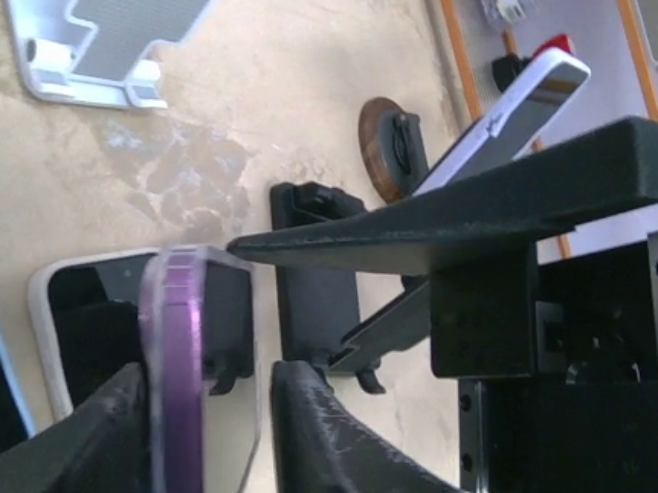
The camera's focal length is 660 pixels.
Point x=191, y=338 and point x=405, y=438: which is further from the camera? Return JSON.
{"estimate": "point x=405, y=438"}
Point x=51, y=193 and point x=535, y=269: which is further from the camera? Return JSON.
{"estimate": "point x=51, y=193"}
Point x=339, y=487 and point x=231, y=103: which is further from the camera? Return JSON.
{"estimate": "point x=231, y=103"}
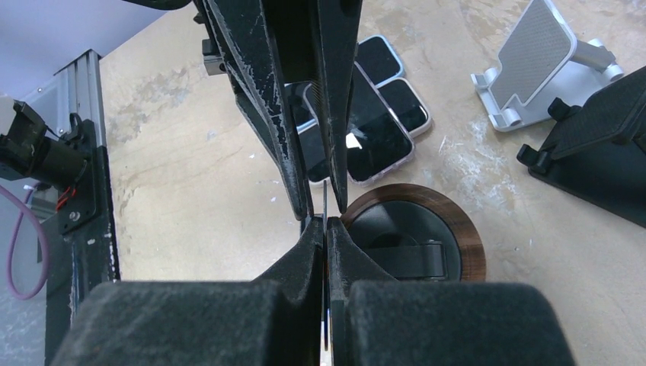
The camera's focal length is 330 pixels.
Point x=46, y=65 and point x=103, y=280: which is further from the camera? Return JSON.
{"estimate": "point x=46, y=65"}
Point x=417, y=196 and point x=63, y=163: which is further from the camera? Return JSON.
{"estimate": "point x=63, y=163"}
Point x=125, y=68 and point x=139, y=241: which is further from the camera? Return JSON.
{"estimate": "point x=125, y=68"}
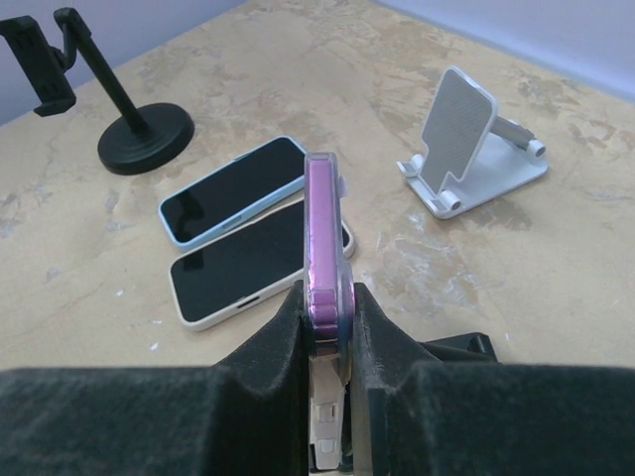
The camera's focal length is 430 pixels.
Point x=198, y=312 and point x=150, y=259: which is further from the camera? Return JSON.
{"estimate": "point x=150, y=259"}
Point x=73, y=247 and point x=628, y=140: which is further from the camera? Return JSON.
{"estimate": "point x=73, y=247"}
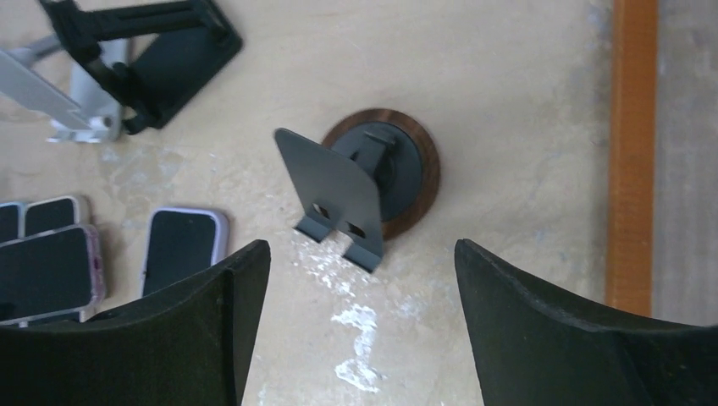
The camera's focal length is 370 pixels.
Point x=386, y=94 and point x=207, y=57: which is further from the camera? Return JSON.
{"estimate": "point x=207, y=57"}
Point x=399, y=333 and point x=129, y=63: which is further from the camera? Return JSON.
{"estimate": "point x=129, y=63"}
